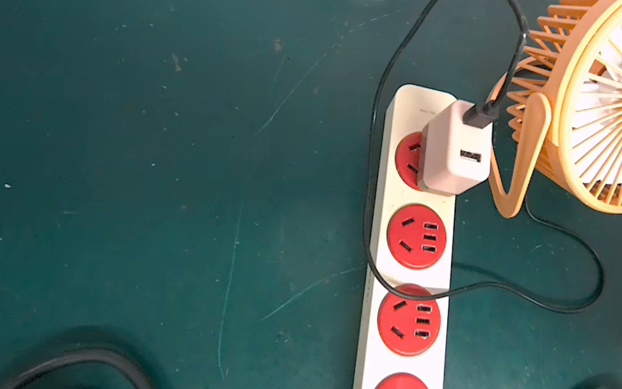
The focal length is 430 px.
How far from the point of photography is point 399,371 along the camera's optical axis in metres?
0.227

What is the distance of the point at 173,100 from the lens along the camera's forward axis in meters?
0.291

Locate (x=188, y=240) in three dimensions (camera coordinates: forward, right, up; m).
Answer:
(0.272, -0.065, -0.024)

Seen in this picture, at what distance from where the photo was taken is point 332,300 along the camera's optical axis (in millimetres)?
264

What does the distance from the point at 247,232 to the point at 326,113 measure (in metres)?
0.087

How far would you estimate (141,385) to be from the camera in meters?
0.241

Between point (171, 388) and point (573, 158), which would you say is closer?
point (573, 158)

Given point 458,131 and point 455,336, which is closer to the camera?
point 458,131

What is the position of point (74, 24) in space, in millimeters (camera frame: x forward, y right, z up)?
(300, -134, 96)

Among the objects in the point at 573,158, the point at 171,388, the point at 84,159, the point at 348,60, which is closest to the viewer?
the point at 573,158

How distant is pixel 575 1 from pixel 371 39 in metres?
0.139

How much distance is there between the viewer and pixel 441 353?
23.0 centimetres

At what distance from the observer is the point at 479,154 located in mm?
209

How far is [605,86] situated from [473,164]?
0.275 ft

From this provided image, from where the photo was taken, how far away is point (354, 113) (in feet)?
0.959

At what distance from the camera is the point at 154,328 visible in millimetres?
261

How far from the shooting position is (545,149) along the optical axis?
0.222 meters

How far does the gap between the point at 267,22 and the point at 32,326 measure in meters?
0.206

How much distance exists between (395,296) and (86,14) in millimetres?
244

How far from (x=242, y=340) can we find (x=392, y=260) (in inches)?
3.66

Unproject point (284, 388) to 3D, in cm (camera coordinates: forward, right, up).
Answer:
(25.3, -1.2, -10.1)

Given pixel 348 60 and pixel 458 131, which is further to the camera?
pixel 348 60

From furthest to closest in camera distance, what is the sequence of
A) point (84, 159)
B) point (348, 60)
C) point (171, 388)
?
point (348, 60)
point (84, 159)
point (171, 388)
